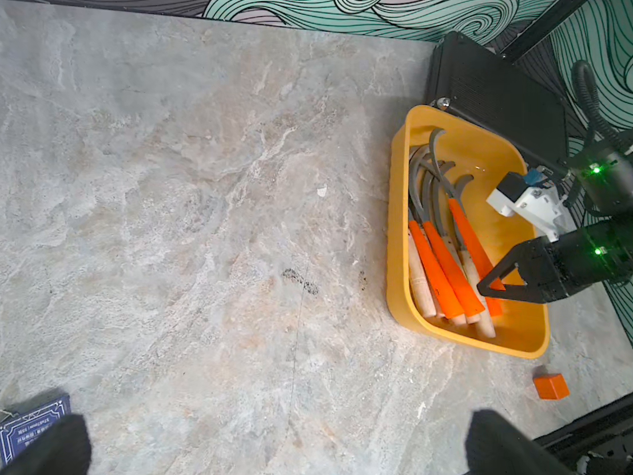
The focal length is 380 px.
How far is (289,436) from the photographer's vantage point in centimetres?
47.9

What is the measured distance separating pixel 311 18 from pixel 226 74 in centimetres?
23.2

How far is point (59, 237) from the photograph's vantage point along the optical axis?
42.6 cm

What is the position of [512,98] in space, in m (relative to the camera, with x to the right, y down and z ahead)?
(0.381, -0.259, 0.785)

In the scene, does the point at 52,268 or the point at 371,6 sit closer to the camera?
the point at 52,268

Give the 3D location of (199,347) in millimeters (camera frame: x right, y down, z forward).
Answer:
(-142, 122, 461)

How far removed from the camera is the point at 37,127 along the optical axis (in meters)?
0.45

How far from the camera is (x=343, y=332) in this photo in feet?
1.80

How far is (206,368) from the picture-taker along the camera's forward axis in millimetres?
459

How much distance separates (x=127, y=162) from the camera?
1.584 feet

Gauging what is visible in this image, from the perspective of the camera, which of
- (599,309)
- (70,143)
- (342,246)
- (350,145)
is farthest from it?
(599,309)

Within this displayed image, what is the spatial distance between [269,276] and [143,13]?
0.44 m

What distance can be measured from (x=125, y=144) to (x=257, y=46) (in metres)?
0.29

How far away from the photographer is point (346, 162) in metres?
0.64

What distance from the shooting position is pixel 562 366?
70.0cm

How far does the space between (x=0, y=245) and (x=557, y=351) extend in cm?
82.9

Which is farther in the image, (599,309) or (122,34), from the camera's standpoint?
(599,309)

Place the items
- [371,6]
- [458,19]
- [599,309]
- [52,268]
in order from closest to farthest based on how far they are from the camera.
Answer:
1. [52,268]
2. [371,6]
3. [599,309]
4. [458,19]

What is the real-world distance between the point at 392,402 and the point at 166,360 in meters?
0.30

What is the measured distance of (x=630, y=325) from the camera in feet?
2.79

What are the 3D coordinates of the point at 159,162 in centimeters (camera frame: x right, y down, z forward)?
(-21.7, -9.6, 50.2)

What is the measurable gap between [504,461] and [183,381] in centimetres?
41.9

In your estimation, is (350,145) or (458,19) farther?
(458,19)
